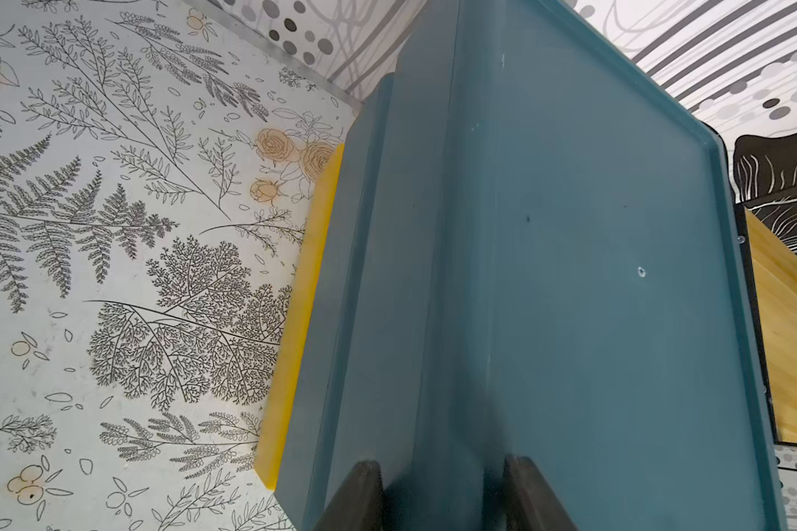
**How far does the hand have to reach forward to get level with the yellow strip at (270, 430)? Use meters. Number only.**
0.106

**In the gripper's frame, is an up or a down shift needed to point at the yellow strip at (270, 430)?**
down

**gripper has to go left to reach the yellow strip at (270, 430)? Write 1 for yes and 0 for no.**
1

